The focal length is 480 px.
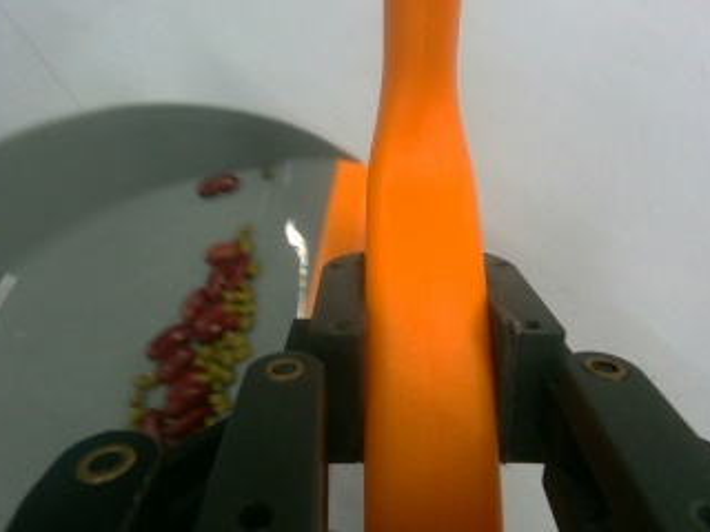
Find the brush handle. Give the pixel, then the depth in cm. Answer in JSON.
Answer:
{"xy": [424, 333], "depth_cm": 8.3}

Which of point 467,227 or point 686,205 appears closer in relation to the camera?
point 467,227

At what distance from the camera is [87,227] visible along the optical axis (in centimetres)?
19.2

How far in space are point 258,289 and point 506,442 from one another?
0.12 meters

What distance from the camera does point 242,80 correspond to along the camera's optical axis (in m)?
0.22

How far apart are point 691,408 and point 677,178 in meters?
0.09

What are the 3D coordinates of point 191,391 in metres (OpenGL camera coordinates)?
(-0.053, -0.041, -0.160)

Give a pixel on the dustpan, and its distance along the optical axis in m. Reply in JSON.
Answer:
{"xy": [47, 289], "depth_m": 0.187}

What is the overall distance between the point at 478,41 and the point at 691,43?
93 mm

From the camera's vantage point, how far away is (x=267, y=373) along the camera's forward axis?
0.231ft

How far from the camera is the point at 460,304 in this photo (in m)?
0.09

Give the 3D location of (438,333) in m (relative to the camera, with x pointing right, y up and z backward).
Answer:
(0.014, -0.012, -0.083)

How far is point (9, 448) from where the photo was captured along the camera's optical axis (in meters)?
0.16

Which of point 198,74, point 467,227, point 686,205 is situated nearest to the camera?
point 467,227

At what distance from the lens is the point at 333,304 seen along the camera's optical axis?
0.09m

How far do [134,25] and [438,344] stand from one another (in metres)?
0.24

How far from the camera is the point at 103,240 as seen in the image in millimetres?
194

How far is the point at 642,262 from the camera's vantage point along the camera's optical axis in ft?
0.56

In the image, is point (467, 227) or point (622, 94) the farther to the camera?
point (622, 94)
